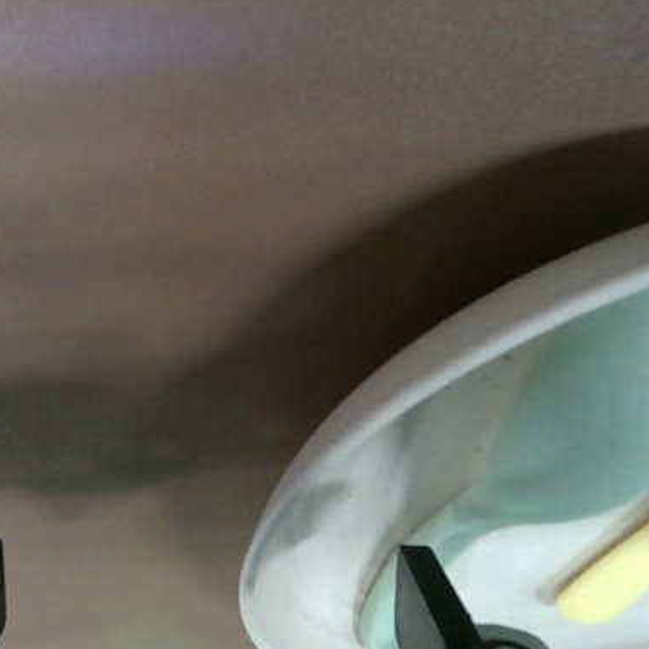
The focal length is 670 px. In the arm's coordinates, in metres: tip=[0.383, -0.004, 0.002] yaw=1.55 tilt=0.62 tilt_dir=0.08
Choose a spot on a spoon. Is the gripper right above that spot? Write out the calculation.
Spoon: at (618, 579)
Going straight down, the gripper lands at: (200, 532)
Offset right in the picture ≈ 0.121 m
Offset up in the picture ≈ -0.029 m
Picture right, in the arm's axes = (cos(yaw), sin(yaw)) = (cos(1.55), sin(1.55)) = (0.021, 1.000)
Picture up, in the arm's axes = (-sin(yaw), cos(yaw)) = (-1.000, 0.021)
Move = offset right * picture right + offset up * picture up = 0.121 * (0.021, 1.000) + (-0.029) * (-1.000, 0.021) = (0.032, 0.120) m
New position = tip + move = (0.383, -0.004) + (0.032, 0.120) = (0.415, 0.116) m
Length of the move = sqrt(0.032^2 + 0.120^2) = 0.124 m
Lined up (within 0.02 m)? 0.124 >= 0.02, so no
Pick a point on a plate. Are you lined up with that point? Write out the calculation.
Plate: at (404, 443)
Going straight down, the gripper lands at: (200, 532)
Offset right in the picture ≈ 0.047 m
Offset up in the picture ≈ 0.038 m
Picture right, in the arm's axes = (cos(yaw), sin(yaw)) = (cos(1.55), sin(1.55)) = (0.021, 1.000)
Picture up, in the arm's axes = (-sin(yaw), cos(yaw)) = (-1.000, 0.021)
Move = offset right * picture right + offset up * picture up = 0.047 * (0.021, 1.000) + 0.038 * (-1.000, 0.021) = (-0.037, 0.048) m
New position = tip + move = (0.383, -0.004) + (-0.037, 0.048) = (0.346, 0.044) m
Length of the move = sqrt((-0.037)^2 + 0.048^2) = 0.061 m
Lined up (within 0.02 m)? 0.061 >= 0.02, so no
